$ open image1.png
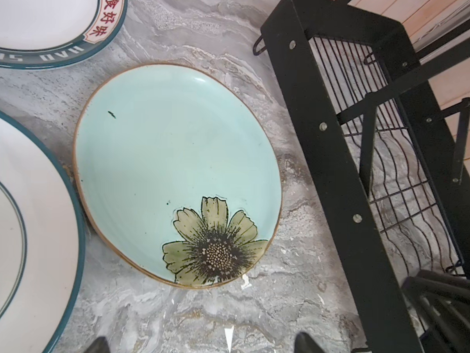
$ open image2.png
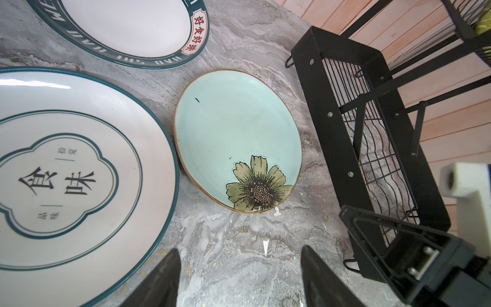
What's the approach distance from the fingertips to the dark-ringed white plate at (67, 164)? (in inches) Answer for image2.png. 3.4 inches.
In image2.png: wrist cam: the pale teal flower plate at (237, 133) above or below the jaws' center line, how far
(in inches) 0.1 inches up.
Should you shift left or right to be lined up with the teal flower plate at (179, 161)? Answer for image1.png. Left.
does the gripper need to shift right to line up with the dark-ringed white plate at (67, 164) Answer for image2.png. No.
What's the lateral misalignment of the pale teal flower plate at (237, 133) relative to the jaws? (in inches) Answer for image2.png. 0.1 inches to the left.
